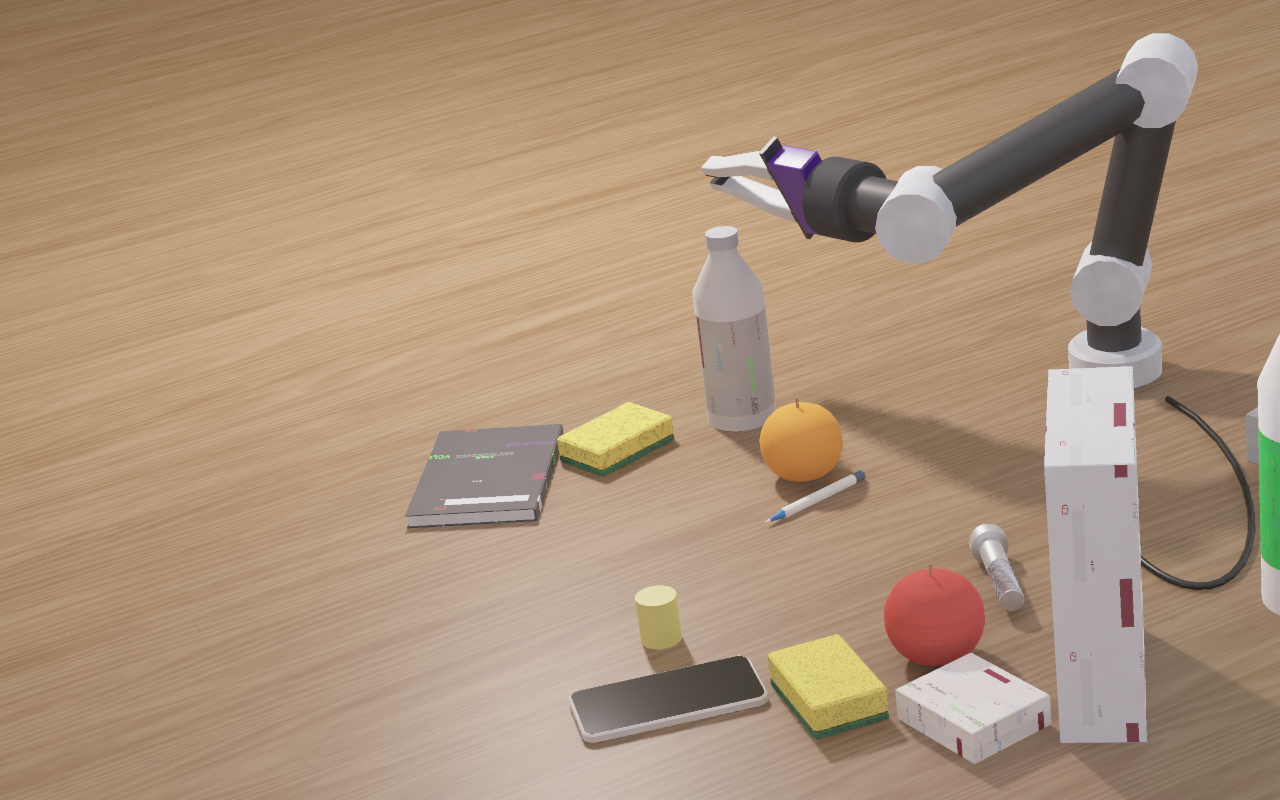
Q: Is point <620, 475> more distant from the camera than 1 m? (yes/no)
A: Yes
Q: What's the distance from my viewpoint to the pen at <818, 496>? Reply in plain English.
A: The pen at <818, 496> has a depth from the camera of 2.21 m.
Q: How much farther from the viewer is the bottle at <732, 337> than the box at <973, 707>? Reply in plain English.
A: The bottle at <732, 337> sits deeper in the scene than the box at <973, 707>, by 0.50 m.
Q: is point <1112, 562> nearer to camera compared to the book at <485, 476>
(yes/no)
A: Yes
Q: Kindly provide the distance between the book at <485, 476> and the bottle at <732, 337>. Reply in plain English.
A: The distance of the book at <485, 476> from the bottle at <732, 337> is about 0.26 m.
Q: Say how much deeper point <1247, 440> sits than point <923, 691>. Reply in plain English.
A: Measured from the camera, point <1247, 440> sits behind point <923, 691> by 0.32 m.
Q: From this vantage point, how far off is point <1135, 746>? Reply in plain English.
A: The camera is separated from point <1135, 746> by 1.80 m.
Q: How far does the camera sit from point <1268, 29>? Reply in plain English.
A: Point <1268, 29> appears at a camera distance of 3.29 m.
